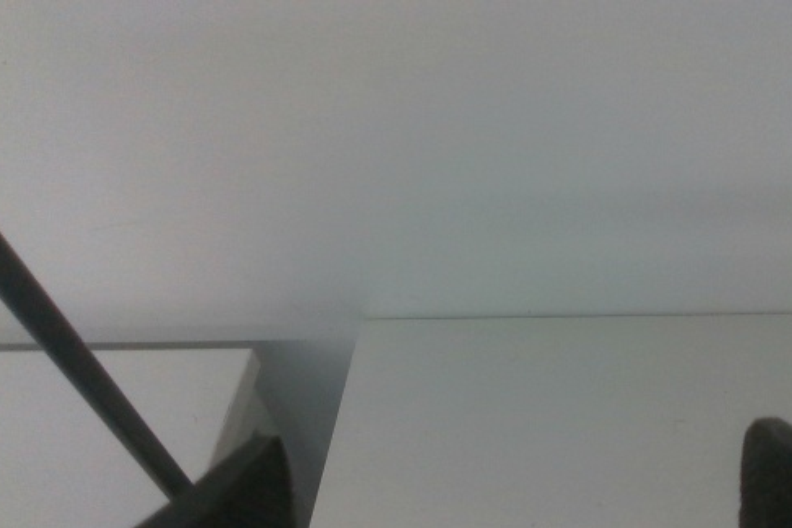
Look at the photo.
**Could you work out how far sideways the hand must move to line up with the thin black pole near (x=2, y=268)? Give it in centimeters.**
23.2 centimeters to the left to line up with the thin black pole near (x=2, y=268).

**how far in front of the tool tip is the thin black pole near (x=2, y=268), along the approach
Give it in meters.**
0.222 meters ahead.

